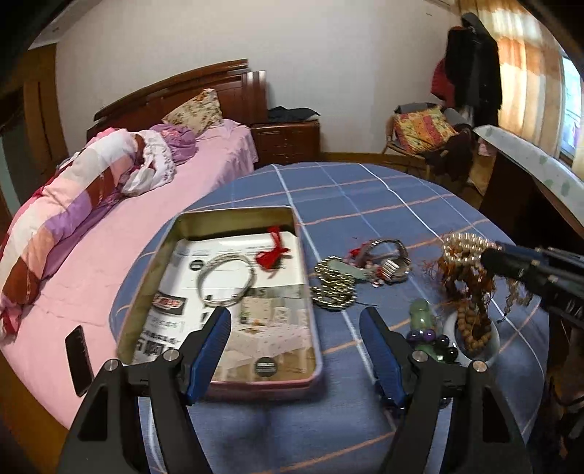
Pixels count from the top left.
Q1. In this picture, how far from the camera is pixel (238,144)? Reply in plain English.
A1. It's roughly 126.6 cm from the lens.

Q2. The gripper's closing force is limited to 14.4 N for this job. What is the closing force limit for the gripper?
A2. 14.4 N

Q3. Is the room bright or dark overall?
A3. Bright

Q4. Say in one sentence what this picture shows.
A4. Robot grippers are working over a plaid-covered table of jewellery and an open tin in a bedroom.

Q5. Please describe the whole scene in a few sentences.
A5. A table with a blue plaid cover holds an open tin with a few small items inside, and bracelets and beaded jewellery are scattered beside it. Dark gripper fingers reach in from the bottom and the right, with beaded strands hanging at the right-hand one. Behind the table are a bed with pink bedding, a wooden nightstand and a chair with a cushion.

Q6. is the point at (391,260) closer than 58 cm to the camera
A6. Yes.

Q7. If you measured from the camera, would the red knot charm at (272,251) or pixel (349,431) be closer? Reply in plain English.
A7. Pixel (349,431), it seems.

